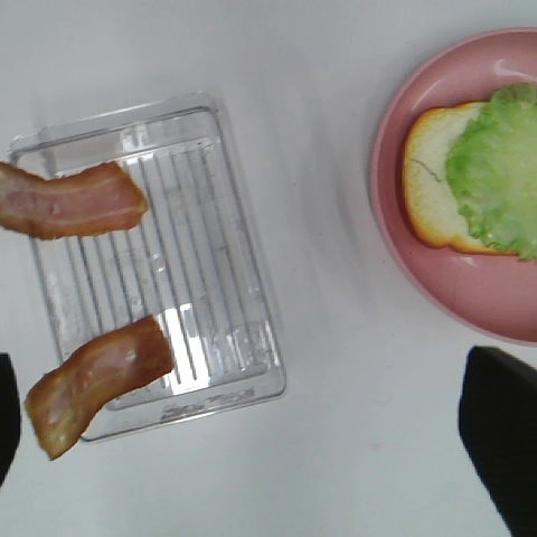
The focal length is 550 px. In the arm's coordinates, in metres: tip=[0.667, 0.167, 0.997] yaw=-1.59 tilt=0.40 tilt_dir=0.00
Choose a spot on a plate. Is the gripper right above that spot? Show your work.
Plate: at (465, 303)
Where the gripper would land: (233, 301)
Error right in the image ≈ 0.156 m
Error up in the image ≈ 0.004 m
Image right, in the arm's axes = (cos(yaw), sin(yaw)) = (cos(-1.59), sin(-1.59)) = (-0.019, -1.000)
Image up, in the arm's axes = (-sin(yaw), cos(yaw)) = (1.000, -0.019)
Move = error right × image right + error up × image up = 0.156 × (-0.019, -1.000) + 0.004 × (1.000, -0.019) = (0.001, -0.156) m
New position = tip + move = (0.667, 0.167) + (0.001, -0.156) = (0.668, 0.011) m
Distance to move = √(0.001² + (-0.156)²) = 0.156 m
Lined up (within 0.02 m)? 0.156 ≥ 0.02, so no
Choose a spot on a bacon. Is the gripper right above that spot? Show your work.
Bacon: at (64, 200)
Where the gripper would land: (233, 301)
Error right in the image ≈ -0.118 m
Error up in the image ≈ 0.068 m
Image right, in the arm's axes = (cos(yaw), sin(yaw)) = (cos(-1.59), sin(-1.59)) = (-0.019, -1.000)
Image up, in the arm's axes = (-sin(yaw), cos(yaw)) = (1.000, -0.019)
Move = error right × image right + error up × image up = -0.118 × (-0.019, -1.000) + 0.068 × (1.000, -0.019) = (0.070, 0.117) m
New position = tip + move = (0.667, 0.167) + (0.070, 0.117) = (0.737, 0.284) m
Distance to move = √(0.070² + 0.117²) = 0.136 m
Lined up (within 0.02 m)? 0.136 ≥ 0.02, so no
